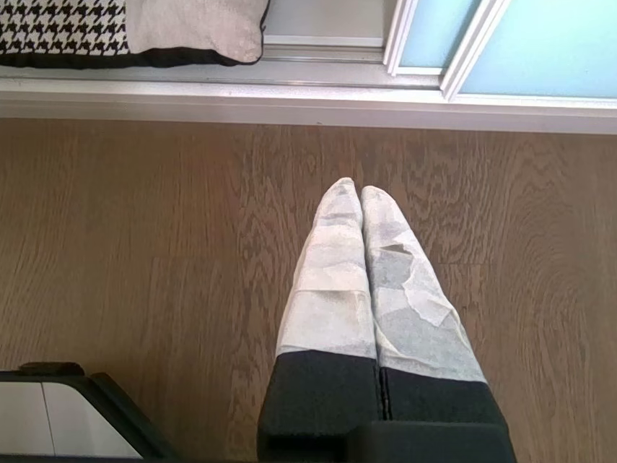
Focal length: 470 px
- Estimate the camera's range to the surface at [579, 384]. No need to be exact. Say it as you would aloud.
- Seven hundred seven millimetres
- what depth is the surface at [42, 307] at
No need to be exact. Say it as you would aloud.
- Seven hundred sixteen millimetres
- Please tell me the depth of the surface at [34, 207] as seen from the camera. No need to be exact. Say it as you would aloud.
- Seven hundred fifty-three millimetres
- Please determine how far apart the surface at [71, 305] and the surface at [34, 207] are. No need to be exact. Say it as you would aloud.
- One hundred seventy-six millimetres
- Estimate depth: the surface at [270, 235]. No need to be exact. Say it as you would aloud.
- Seven hundred forty-eight millimetres
- Tell me the distance from the camera to the surface at [522, 258]. No need to be exact. Say it as you would aloud.
- Seven hundred forty-two millimetres
- How far apart are the surface at [214, 78] and the surface at [270, 235] in real space, point to point? No need to be exact. Say it as you would aloud.
- Two hundred sixty millimetres
